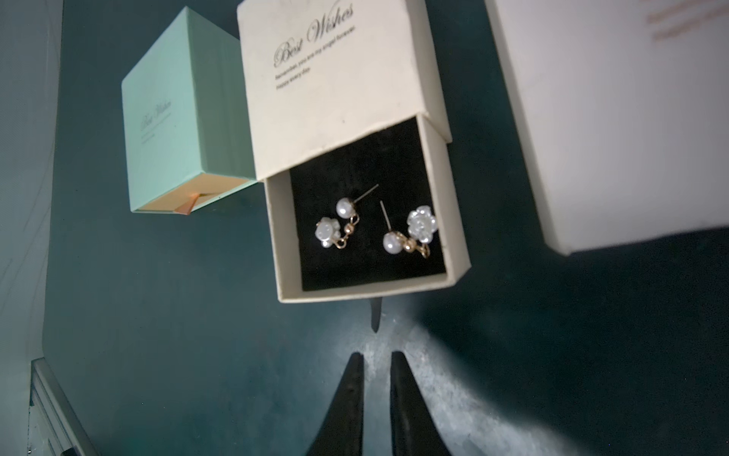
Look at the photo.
[request] Which thirds line could the mint-green square box near 183,89 reach without crossing the centre of the frame: right or left?
1. right
2. left
[reply] 2.
[request] If the hand sits mid-frame, which side of it, right or left, has more room to spare because of the mint-green square box near 183,89?
1. right
2. left
[reply] 1.
[request] Want the plain white box near 616,72 closer to the image centre? Push it from which side, left or right?
1. left
2. right
[reply] 2.
[request] If the image were rotated a full 360 degrees, which side would the plain white box near 616,72 be on, left or right?
1. left
2. right
[reply] 2.
